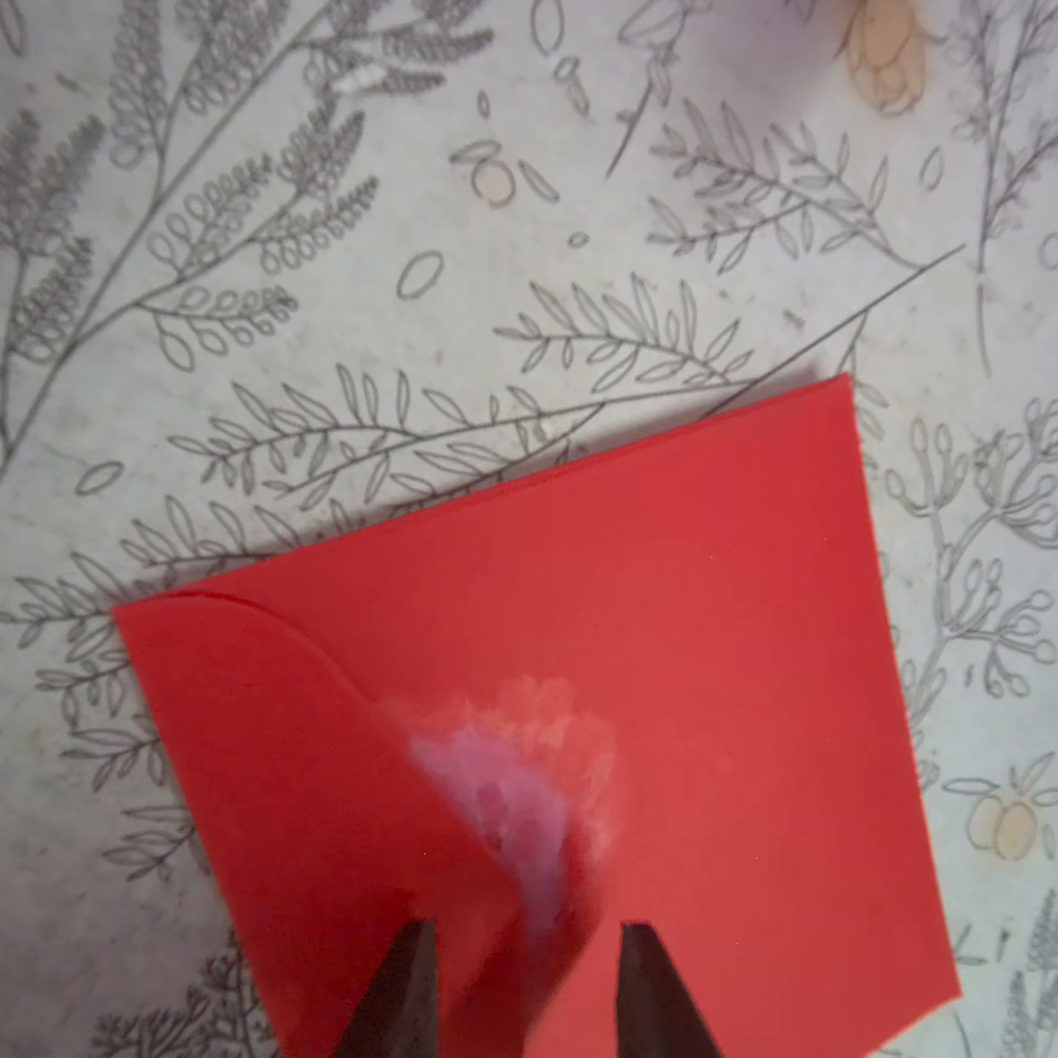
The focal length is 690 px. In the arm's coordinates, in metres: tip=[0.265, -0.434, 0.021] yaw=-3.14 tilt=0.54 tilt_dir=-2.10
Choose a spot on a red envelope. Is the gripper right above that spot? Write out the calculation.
Red envelope: pixel (538, 717)
Spot straight below the gripper: (536, 930)
Gap right in the picture ≈ 0.000 m
Gap up in the picture ≈ 0.028 m
Picture right, in the arm's axes = (cos(yaw), sin(yaw)) = (cos(-3.14), sin(-3.14)) = (-1.000, -0.002)
Picture up, in the arm's axes = (-sin(yaw), cos(yaw)) = (0.002, -1.000)
Move = gap right · picture right + gap up · picture up = 0.000 · (-1.000, -0.002) + 0.028 · (0.002, -1.000) = (0.000, -0.028) m
Target = tip + move = (0.265, -0.434) + (0.000, -0.028) = (0.265, -0.462) m
Distance to move = √(0.000² + (-0.028)²) = 0.028 m
Lined up (within 0.02 m)? 0.028 ≥ 0.02, so no
